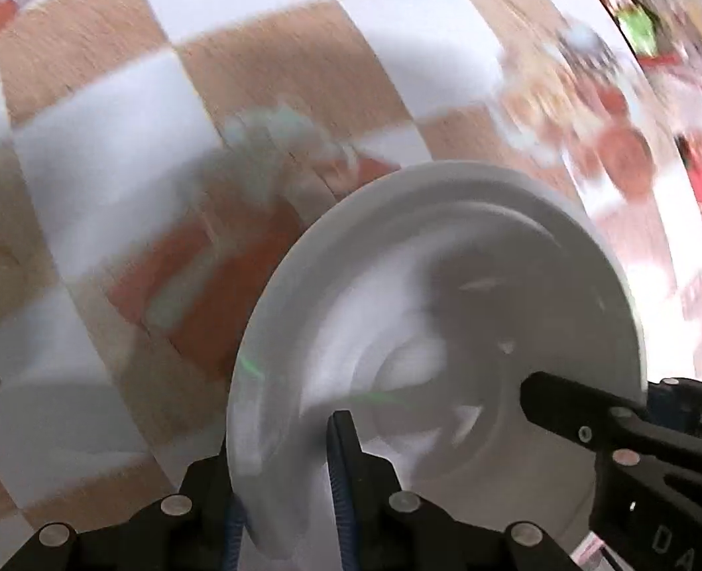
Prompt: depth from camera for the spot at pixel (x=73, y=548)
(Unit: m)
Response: 0.052 m

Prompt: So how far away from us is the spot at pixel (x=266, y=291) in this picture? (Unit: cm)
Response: 8.9 cm

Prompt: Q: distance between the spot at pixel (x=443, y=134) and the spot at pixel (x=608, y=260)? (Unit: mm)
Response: 78 mm

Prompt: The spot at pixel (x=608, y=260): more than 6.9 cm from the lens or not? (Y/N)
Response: Y

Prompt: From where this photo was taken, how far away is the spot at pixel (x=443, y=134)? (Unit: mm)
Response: 153 mm

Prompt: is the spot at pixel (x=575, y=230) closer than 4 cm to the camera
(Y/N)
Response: N

